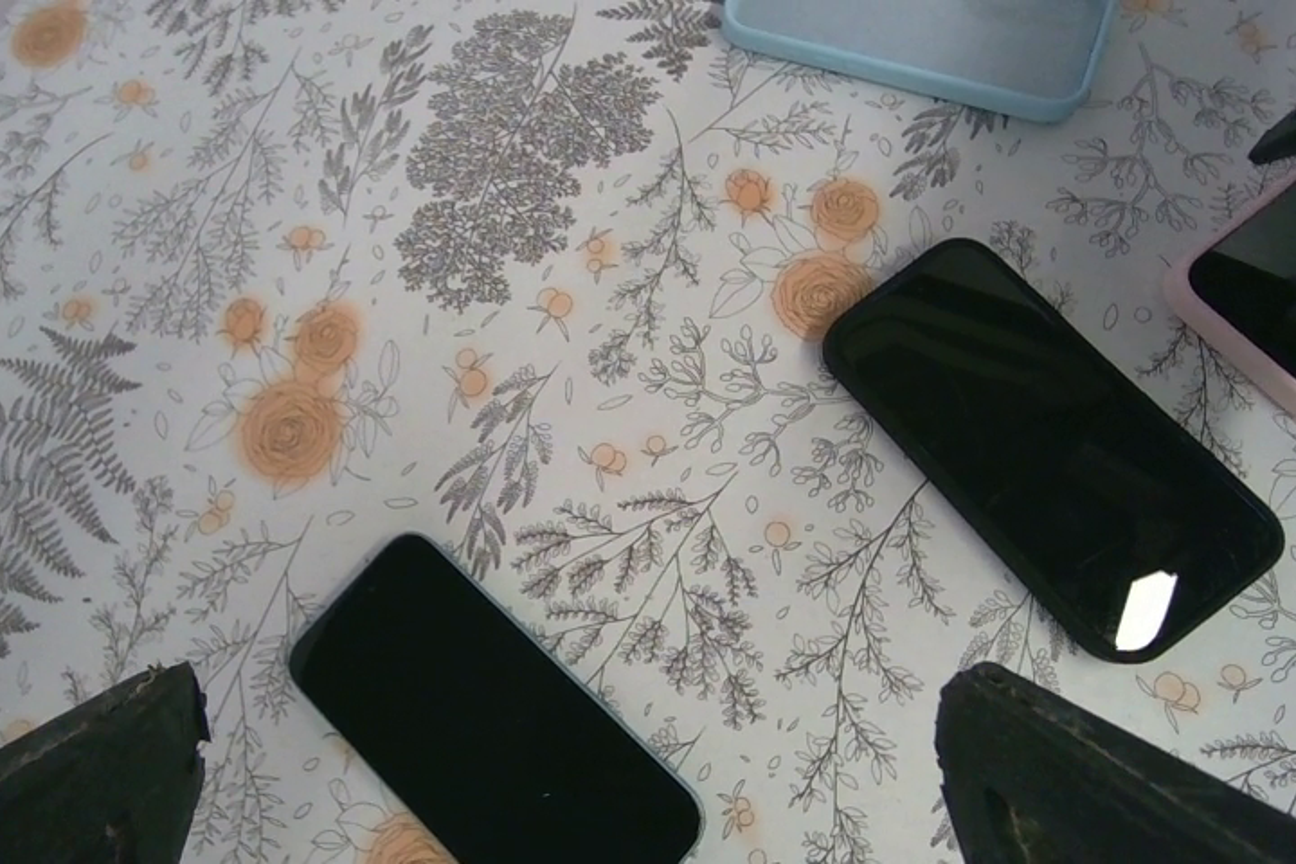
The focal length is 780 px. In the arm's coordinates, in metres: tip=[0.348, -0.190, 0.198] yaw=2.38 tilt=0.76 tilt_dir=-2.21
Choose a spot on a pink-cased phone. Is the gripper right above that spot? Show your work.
Pink-cased phone: pixel (1268, 377)
Where the gripper would land: (630, 692)
Gap right in the picture ≈ 0.222 m
Gap up in the picture ≈ 0.102 m
Picture right, in the arm's axes = (cos(yaw), sin(yaw)) = (cos(2.38), sin(2.38)) = (-0.724, 0.690)
Picture up, in the arm's axes = (-sin(yaw), cos(yaw)) = (-0.690, -0.724)
Move = gap right × picture right + gap up × picture up = 0.222 × (-0.724, 0.690) + 0.102 × (-0.690, -0.724) = (-0.231, 0.079) m
New position = tip + move = (0.348, -0.190) + (-0.231, 0.079) = (0.117, -0.111) m
Distance to move = √((-0.231)² + 0.079²) = 0.244 m
Lined up (within 0.02 m)? 0.244 ≥ 0.02, so no
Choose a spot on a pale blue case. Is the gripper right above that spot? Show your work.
Pale blue case: pixel (998, 54)
Where the gripper would land: (630, 692)
Gap right in the picture ≈ 0.164 m
Gap up in the picture ≈ 0.254 m
Picture right, in the arm's axes = (cos(yaw), sin(yaw)) = (cos(2.38), sin(2.38)) = (-0.724, 0.690)
Picture up, in the arm's axes = (-sin(yaw), cos(yaw)) = (-0.690, -0.724)
Move = gap right × picture right + gap up × picture up = 0.164 × (-0.724, 0.690) + 0.254 × (-0.690, -0.724) = (-0.294, -0.071) m
New position = tip + move = (0.348, -0.190) + (-0.294, -0.071) = (0.054, -0.261) m
Distance to move = √((-0.294)² + (-0.071)²) = 0.302 m
Lined up (within 0.02 m)? 0.302 ≥ 0.02, so no
